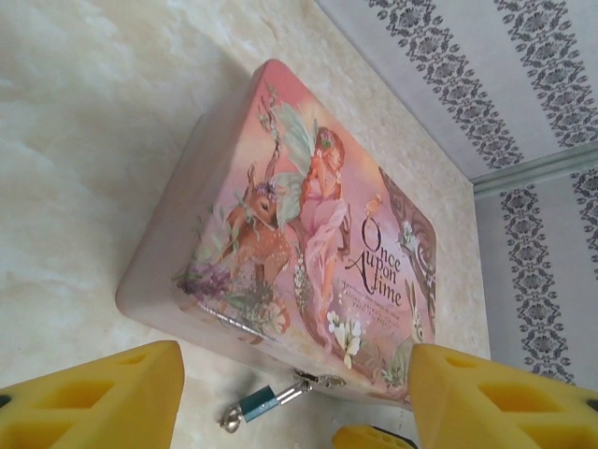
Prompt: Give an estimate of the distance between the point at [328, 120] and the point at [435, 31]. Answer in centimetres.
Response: 39.5 centimetres

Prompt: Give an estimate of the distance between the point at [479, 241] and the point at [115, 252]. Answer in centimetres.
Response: 79.5 centimetres

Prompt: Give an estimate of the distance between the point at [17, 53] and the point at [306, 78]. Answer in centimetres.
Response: 28.6 centimetres

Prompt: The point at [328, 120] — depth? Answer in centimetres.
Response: 27.8 centimetres

